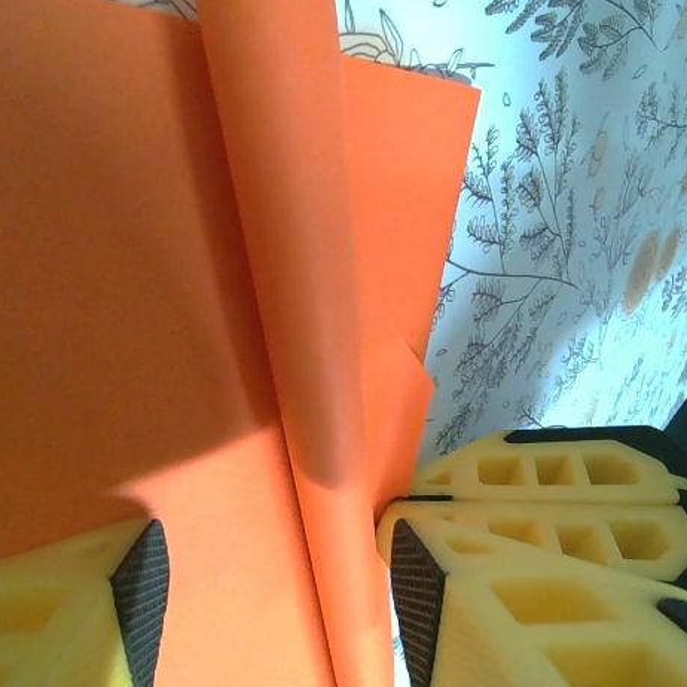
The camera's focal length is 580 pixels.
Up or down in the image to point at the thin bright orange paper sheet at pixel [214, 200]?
up
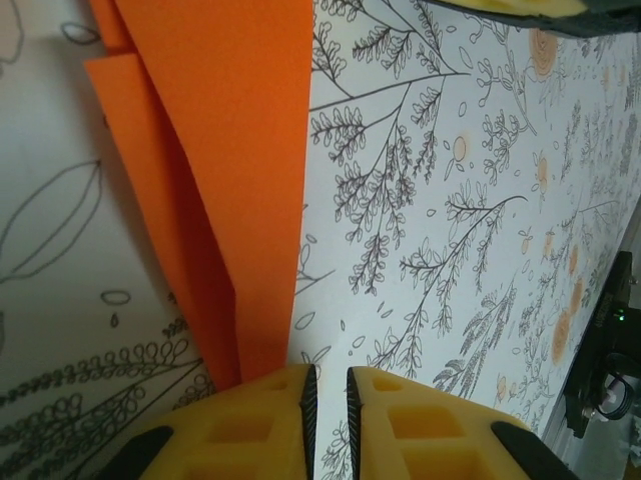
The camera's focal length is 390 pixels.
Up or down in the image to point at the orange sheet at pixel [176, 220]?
up
